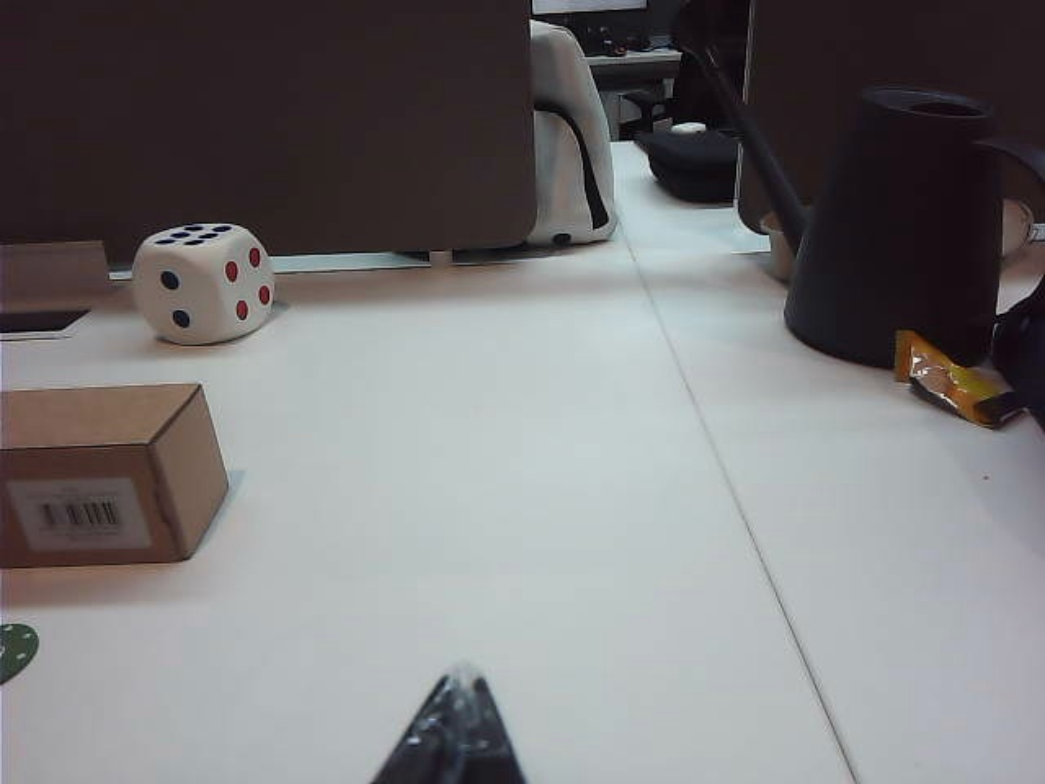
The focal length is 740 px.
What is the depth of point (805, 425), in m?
0.462
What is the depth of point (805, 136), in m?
0.684
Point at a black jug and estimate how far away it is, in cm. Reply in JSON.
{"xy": [897, 226], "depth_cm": 49.4}
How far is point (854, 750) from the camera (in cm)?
26.3
